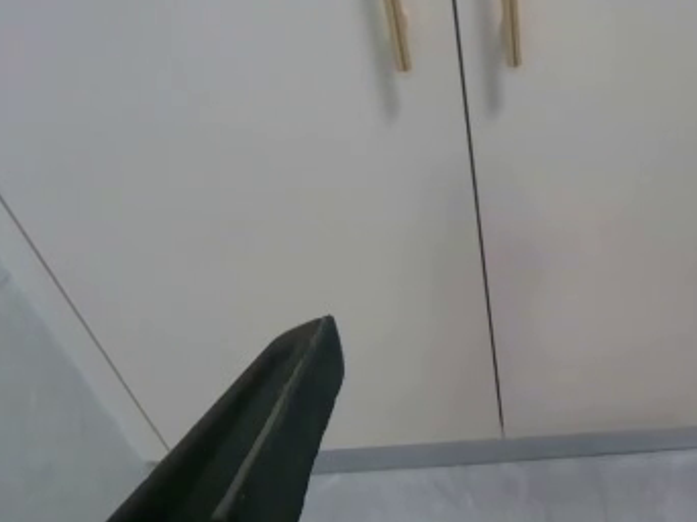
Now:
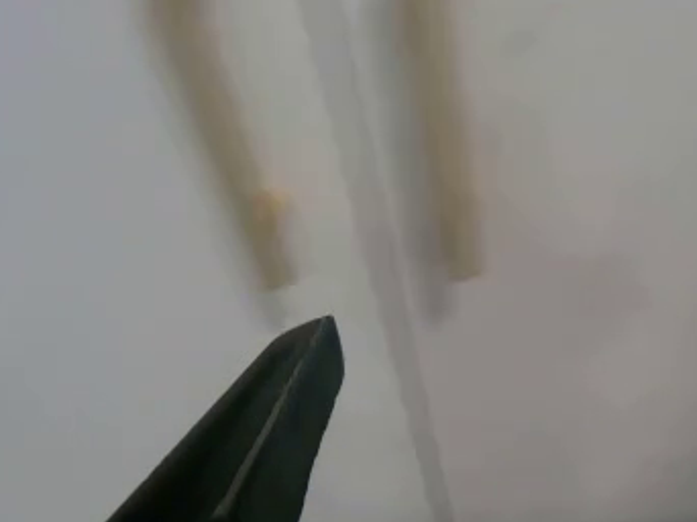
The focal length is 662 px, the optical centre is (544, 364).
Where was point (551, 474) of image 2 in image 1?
[603, 234]
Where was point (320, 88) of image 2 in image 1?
out of view
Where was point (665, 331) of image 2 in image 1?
[676, 114]
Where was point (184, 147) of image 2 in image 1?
out of view
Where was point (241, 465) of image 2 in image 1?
on the gripper
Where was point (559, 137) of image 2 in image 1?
out of view
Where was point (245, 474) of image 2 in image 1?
on the gripper
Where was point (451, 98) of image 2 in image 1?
out of view
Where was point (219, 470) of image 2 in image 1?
on the gripper
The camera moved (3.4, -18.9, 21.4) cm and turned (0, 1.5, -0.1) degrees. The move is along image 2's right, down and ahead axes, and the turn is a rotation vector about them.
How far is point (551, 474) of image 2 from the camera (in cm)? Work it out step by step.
Match in image 1: (603, 234)
Lens distortion: small
With the camera's turn undone = (603, 234) rotated by (0, -1.5, 0.1) degrees = (586, 234)
Parallax in y = 234 - 474 = -240 px
Pixels from centre = 234 - 364 = -130 px
Depth = (focal length × move down - pixels from centre × move ahead) / parallax = (662 × (-18.9) - (-130) × 21.4) / (-240) = (-12511.8 - (-2782)) / (-240) = -9729.8 / (-240) = 40.5 cm
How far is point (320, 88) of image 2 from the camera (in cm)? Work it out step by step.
Match in image 1: out of view, so can't triangulate
Depth ≈ 23.0 cm
